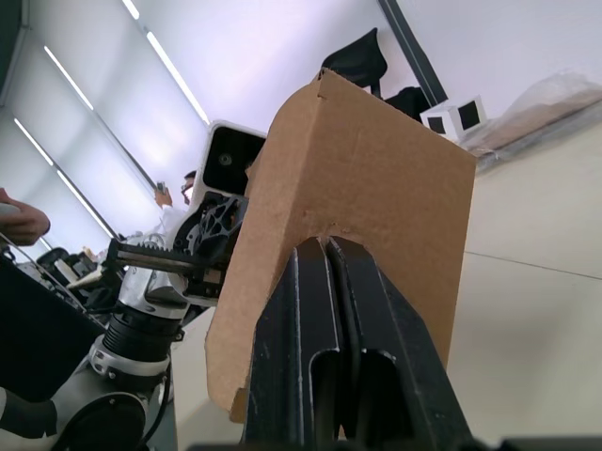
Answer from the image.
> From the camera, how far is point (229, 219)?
18.8 cm
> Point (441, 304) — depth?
12.0 cm
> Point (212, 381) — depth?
11.8 cm
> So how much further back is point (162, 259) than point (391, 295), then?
11.7 cm
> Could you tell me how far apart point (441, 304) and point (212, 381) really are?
7.9 cm
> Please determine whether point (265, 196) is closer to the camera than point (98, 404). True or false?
true
